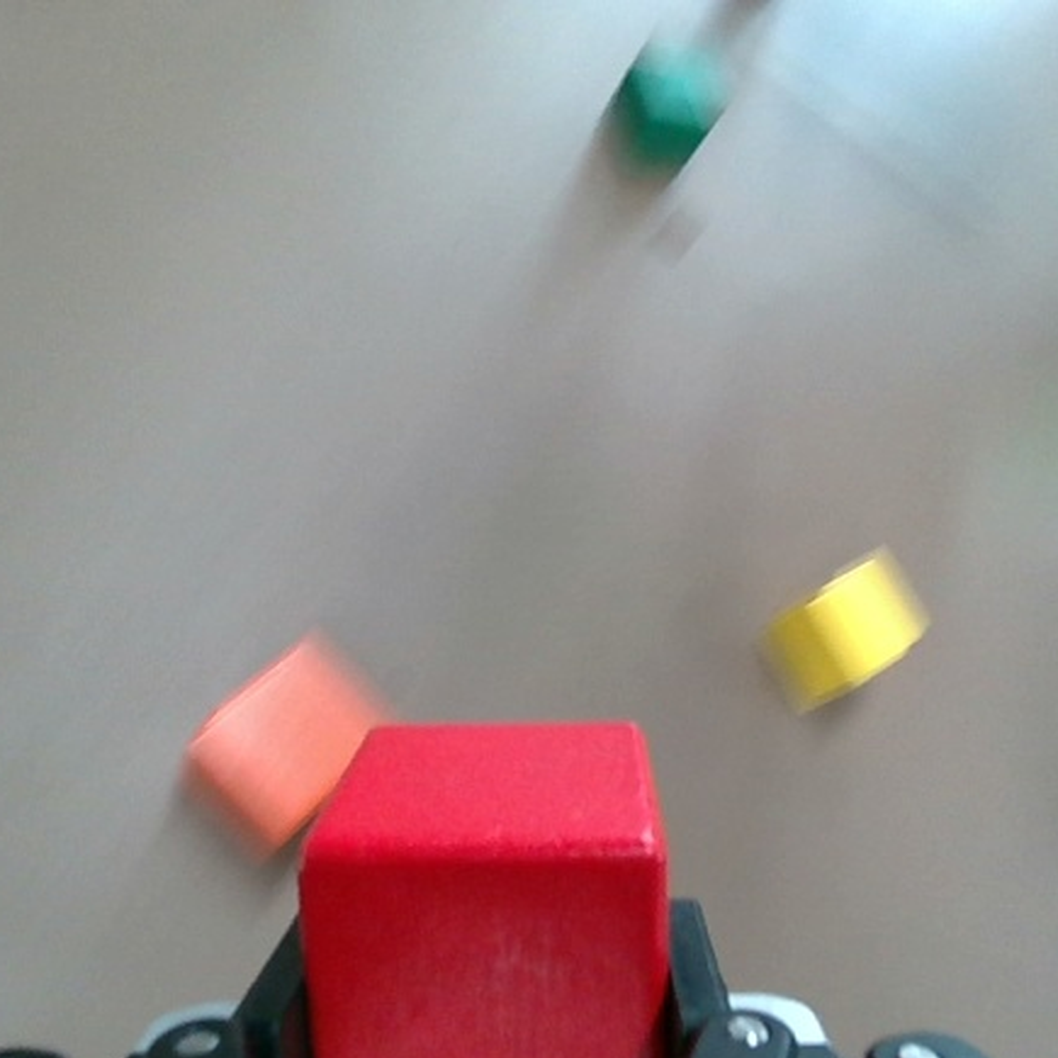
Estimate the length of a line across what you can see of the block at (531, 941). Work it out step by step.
True size ≈ 5.0 cm
Opposite edges: (305, 944), (668, 940)
Apparent size = √((668 - 305)² + (944 - 940)²) = 363 px
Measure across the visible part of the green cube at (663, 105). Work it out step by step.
True size ≈ 7.2 cm
Opposite edges: (618, 105), (723, 105)
Apparent size = 723 - 618 = 105 px
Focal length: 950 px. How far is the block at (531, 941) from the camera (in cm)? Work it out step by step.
Depth = focal length × true size / apparent size = 950 × 5.0 / 363 = 13.1 cm
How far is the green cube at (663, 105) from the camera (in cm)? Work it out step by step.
Depth = focal length × true size / apparent size = 950 × 7.2 / 105 = 65.1 cm
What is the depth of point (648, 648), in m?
0.489
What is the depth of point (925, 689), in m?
0.564
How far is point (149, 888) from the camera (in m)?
0.348
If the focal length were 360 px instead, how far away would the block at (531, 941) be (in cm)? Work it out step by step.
Depth = focal length × true size / apparent size = 360 × 5.0 / 363 = 5.0 cm
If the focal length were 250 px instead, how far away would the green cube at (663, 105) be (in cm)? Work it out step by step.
Depth = focal length × true size / apparent size = 250 × 7.2 / 105 = 17.1 cm
